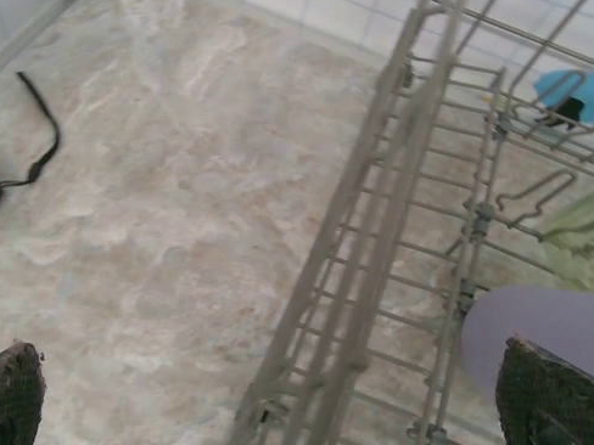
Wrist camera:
The spot at pixel (55, 429) has a depth from the camera of 12 in.
The range from the camera to the spot at pixel (262, 440) is 13 in.
From the lens, the spot at pixel (320, 238) is about 16 in away.
The distance separating the spot at pixel (55, 429) and the spot at pixel (461, 386) is roughly 11 in.
Measured from the camera, the farther of the spot at pixel (224, 423) and the spot at pixel (504, 263) is the spot at pixel (504, 263).
